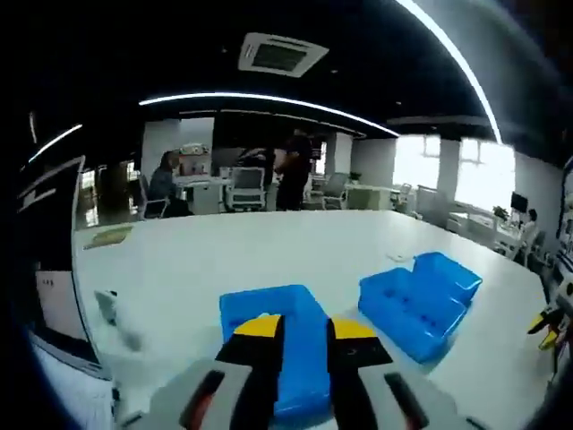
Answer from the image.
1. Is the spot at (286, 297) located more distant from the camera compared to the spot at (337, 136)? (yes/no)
No.
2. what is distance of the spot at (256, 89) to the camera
Roughly 2.7 meters.
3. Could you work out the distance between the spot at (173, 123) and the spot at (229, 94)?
Roughly 1.7 meters.
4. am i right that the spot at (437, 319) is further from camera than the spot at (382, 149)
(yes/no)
No.
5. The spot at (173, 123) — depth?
Roughly 3.1 meters.
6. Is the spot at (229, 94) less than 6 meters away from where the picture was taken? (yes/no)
Yes.
